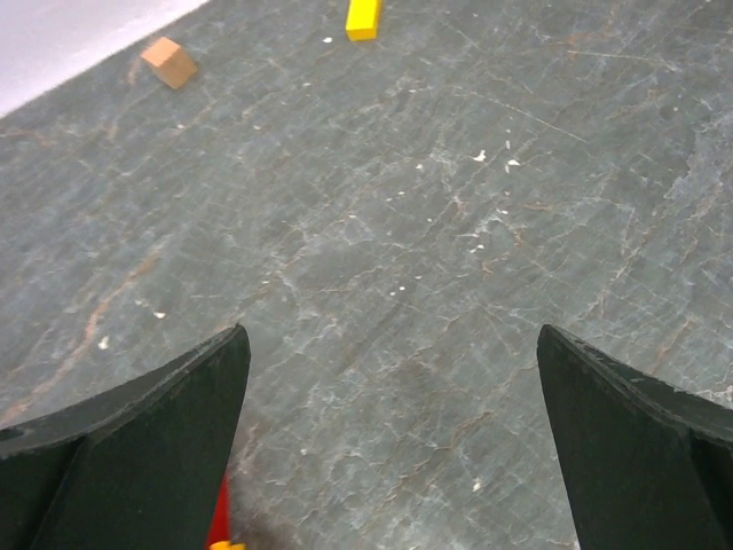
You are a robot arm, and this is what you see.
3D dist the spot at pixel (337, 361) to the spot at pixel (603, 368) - 236 mm
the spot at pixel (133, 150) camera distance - 465 mm
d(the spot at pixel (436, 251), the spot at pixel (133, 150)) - 304 mm
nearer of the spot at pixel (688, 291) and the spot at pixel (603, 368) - The spot at pixel (603, 368)
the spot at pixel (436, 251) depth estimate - 342 mm
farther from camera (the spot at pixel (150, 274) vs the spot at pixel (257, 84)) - The spot at pixel (257, 84)
